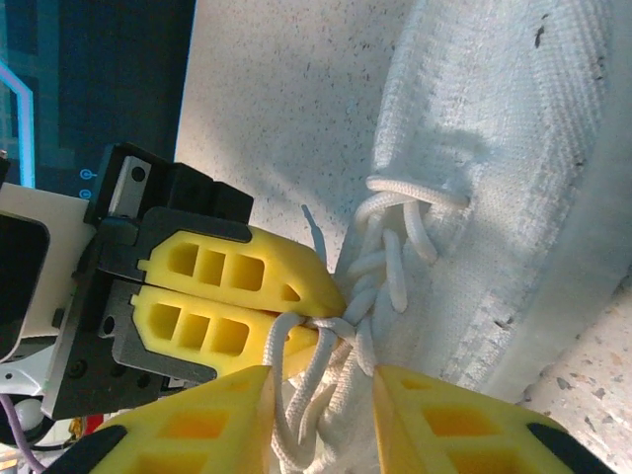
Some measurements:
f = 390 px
The spot at [191, 21] is at a depth of 61.5 centimeters.
The spot at [226, 23] sits 42.3 centimeters from the camera.
In this image, the depth of the spot at [476, 231] is roughly 11.5 centimeters.
In the depth comparison of the spot at [298, 303] and the spot at [176, 202], the closer one is the spot at [298, 303].
Measured in 3D, the distance from the spot at [176, 202] to the spot at [385, 75] is 12.1 centimeters.
The distance from the camera to the spot at [476, 107] is 11.9 centimeters.
The estimated depth of the spot at [385, 75] from the camera is 19.6 centimeters.
